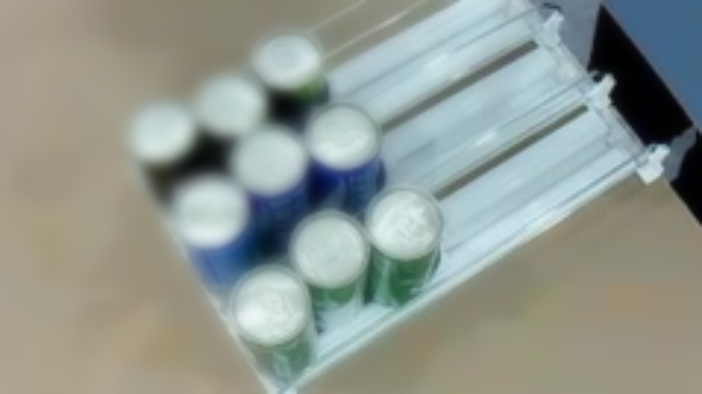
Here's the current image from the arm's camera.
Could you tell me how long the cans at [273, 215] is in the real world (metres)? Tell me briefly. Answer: Estimated 0.072 m.
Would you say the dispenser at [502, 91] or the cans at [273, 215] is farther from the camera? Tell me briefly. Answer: The dispenser is further.
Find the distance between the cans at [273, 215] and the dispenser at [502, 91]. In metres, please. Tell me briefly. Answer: Best guess: 0.267 m.
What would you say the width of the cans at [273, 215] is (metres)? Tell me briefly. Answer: The cans at [273, 215]: about 0.041 m.
